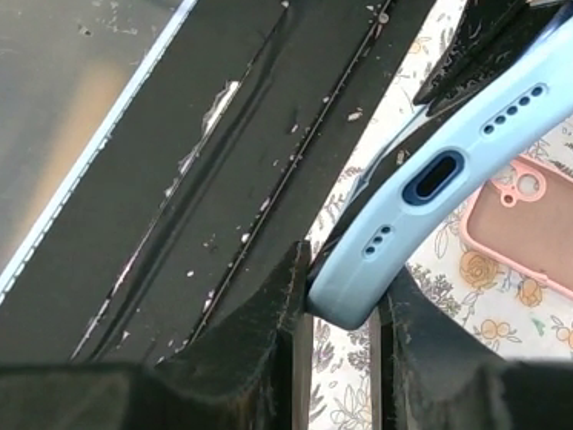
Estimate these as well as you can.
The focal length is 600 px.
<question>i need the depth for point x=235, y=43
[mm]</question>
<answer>Looks like 434 mm.</answer>
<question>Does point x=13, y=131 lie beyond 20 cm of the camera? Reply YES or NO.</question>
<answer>YES</answer>
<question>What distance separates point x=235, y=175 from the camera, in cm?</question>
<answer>Depth: 42.2 cm.</answer>
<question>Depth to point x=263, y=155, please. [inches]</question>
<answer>The camera is 16.7 in from point x=263, y=155.</answer>
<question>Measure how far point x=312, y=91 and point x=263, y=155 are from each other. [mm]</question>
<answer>59 mm</answer>
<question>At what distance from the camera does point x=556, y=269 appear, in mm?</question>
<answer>Looks like 401 mm.</answer>
